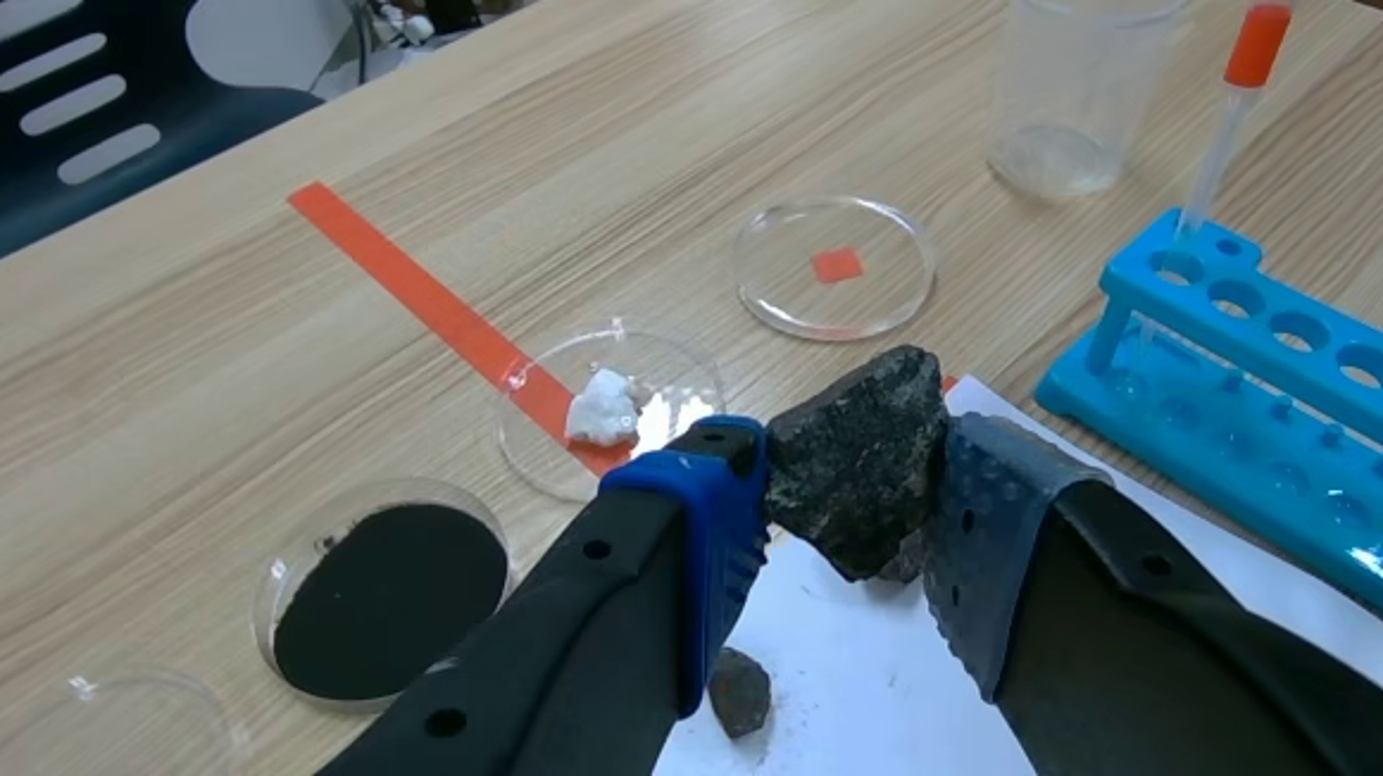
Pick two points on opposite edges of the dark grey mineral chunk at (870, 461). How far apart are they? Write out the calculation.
Real span ≈ 2.4 cm
Edge pixels: (768, 459), (940, 464)
Span in the image = √((940 − 768)² + (464 − 459)²) = 172 px
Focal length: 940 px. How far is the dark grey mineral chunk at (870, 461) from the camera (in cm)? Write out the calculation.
Depth = focal length × real span / span in the image = 940 × 2.4 / 172 = 13.1 cm
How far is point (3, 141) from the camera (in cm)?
90.2
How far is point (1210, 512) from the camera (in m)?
0.344
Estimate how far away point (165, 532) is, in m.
0.351
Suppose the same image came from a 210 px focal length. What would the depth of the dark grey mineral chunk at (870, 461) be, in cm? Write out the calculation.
Depth = focal length × real span / span in the image = 210 × 2.4 / 172 = 2.9 cm
